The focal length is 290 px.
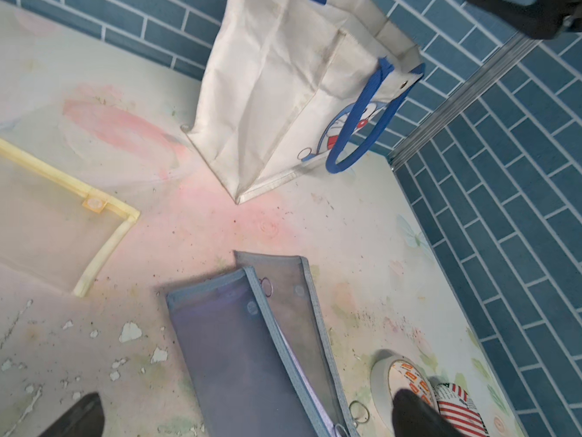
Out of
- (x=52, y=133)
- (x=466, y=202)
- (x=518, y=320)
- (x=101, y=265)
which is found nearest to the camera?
(x=101, y=265)

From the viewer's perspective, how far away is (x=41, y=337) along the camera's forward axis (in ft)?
0.722

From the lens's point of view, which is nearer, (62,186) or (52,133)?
(62,186)

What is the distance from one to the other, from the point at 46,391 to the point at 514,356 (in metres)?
0.778

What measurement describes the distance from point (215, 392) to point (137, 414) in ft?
0.241

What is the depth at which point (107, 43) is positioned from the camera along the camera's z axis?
0.458m

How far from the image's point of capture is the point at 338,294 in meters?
0.461

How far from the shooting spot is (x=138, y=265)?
0.988 ft

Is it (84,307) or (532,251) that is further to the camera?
(532,251)

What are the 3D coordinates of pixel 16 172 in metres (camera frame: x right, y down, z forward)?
(-0.291, -0.046, 0.273)

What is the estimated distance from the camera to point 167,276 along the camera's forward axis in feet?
1.035

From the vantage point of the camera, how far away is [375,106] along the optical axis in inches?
16.43

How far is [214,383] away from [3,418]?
16.7 cm

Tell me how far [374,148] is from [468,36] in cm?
29.2

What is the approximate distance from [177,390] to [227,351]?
0.061 metres

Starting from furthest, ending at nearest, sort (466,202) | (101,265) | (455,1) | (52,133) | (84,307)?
(466,202) > (455,1) > (52,133) > (101,265) > (84,307)

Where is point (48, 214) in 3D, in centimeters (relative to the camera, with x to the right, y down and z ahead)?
(-25.2, -0.4, 27.1)

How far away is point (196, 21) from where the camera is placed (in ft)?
1.667

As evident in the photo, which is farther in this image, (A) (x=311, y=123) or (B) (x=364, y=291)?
(B) (x=364, y=291)

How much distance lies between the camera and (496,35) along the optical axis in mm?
684

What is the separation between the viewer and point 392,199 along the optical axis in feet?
2.453

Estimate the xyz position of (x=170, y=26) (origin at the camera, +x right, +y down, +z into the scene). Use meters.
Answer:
(-0.216, -0.316, 0.503)

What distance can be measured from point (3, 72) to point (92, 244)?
0.823ft
